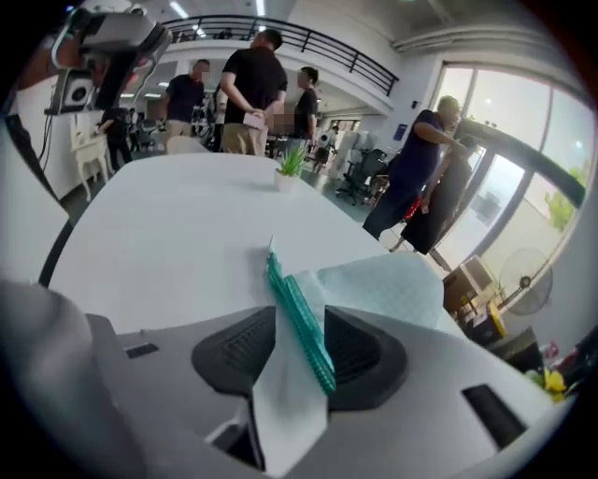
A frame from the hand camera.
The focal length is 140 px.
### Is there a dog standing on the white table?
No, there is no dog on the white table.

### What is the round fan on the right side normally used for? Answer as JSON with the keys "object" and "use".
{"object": "fan", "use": "moving air to cool people or a room"}

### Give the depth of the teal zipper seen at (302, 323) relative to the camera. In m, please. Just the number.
0.115

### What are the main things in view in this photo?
In view are a white table, a small potted plant, a pale cloth-like item with a teal strip, gripper jaws, several people standing, an office chair, a fan, large windows and an upper-level railing.

